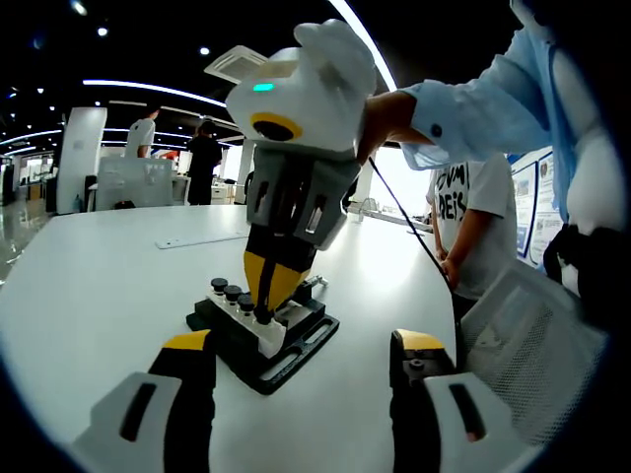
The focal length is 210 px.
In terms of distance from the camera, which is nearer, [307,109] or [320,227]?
[307,109]

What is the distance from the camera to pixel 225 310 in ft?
0.596

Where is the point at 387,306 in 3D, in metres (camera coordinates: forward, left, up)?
(0.330, -0.135, -0.116)

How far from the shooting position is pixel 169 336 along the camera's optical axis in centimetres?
17.0

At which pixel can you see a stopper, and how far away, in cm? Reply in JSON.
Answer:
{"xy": [263, 315], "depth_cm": 16.2}

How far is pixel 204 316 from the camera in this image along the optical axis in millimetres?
172

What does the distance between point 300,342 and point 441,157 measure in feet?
0.835

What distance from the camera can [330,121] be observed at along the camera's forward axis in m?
0.091

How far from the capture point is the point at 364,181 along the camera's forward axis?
5107mm

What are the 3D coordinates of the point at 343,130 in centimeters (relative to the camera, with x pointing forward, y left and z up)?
(9.8, -1.8, 5.8)

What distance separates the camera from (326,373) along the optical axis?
0.579 ft

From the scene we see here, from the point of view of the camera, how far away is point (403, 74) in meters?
2.053

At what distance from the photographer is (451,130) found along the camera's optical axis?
0.145m

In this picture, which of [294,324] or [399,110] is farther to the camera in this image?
[294,324]

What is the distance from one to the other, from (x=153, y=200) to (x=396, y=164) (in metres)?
4.962

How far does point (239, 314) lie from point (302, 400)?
98mm

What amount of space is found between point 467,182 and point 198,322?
82.4cm

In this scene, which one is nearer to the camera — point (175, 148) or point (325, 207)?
point (325, 207)
